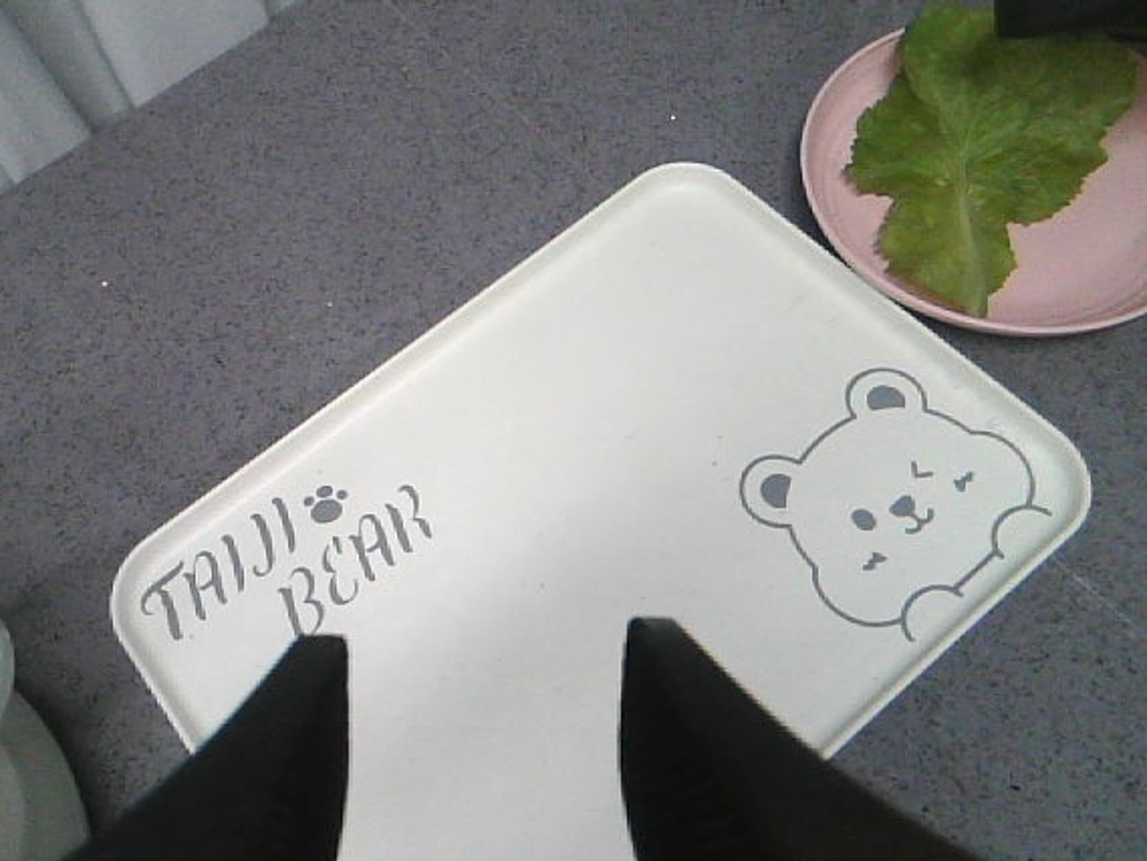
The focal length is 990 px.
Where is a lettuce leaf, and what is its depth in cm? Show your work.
Location: (988, 126)
Opposite edges: (884, 97), (1074, 195)
Apparent size = √((1074 - 884)² + (195 - 97)²) = 214 px
Physical size ≈ 10.5 cm
Depth = focal length · physical size / apparent size = 990 · 10.5 / 214 = 48.6 cm
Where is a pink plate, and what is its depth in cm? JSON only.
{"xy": [1077, 281], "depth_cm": 48.2}
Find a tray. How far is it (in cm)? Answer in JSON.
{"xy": [678, 422], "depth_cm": 47.3}
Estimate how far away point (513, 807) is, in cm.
40.7
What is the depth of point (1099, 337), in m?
0.474
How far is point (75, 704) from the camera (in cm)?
45.4
